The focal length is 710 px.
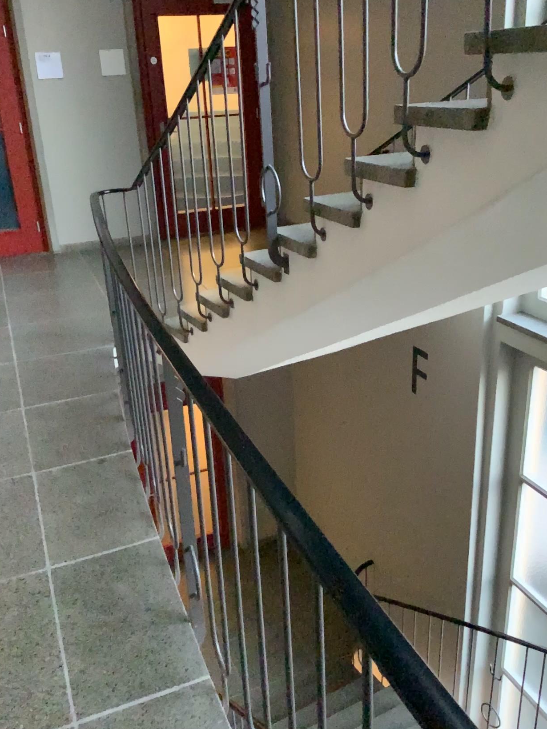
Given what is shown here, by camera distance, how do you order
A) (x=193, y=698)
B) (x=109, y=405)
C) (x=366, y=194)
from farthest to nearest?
(x=109, y=405) → (x=366, y=194) → (x=193, y=698)

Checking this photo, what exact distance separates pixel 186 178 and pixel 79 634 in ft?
6.64

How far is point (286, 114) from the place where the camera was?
2404mm

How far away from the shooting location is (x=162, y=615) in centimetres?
217

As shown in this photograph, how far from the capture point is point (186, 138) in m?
3.21

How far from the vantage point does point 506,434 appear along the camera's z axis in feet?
15.8

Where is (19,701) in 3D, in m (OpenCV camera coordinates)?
(-0.67, 0.90, 1.91)

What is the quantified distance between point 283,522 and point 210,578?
932mm

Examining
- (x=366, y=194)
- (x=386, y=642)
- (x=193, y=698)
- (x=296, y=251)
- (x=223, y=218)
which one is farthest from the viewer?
(x=223, y=218)

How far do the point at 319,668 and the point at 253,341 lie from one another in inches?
95.1

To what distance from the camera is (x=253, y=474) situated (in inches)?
48.4

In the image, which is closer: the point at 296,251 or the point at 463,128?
the point at 463,128

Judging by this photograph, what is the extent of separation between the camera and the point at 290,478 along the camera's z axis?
490cm

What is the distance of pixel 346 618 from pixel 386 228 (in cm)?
144

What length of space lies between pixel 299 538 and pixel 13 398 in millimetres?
2975

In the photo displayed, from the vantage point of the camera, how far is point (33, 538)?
2570 mm

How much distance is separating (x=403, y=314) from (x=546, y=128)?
1373 millimetres

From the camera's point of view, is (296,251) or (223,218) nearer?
(296,251)

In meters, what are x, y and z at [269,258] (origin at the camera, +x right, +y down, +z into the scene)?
(-0.01, -0.44, 2.90)

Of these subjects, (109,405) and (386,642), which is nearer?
(386,642)

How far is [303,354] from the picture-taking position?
3.53 m

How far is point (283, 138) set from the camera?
2.46 metres

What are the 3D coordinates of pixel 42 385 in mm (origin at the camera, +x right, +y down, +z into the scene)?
(-1233, 110, 3823)
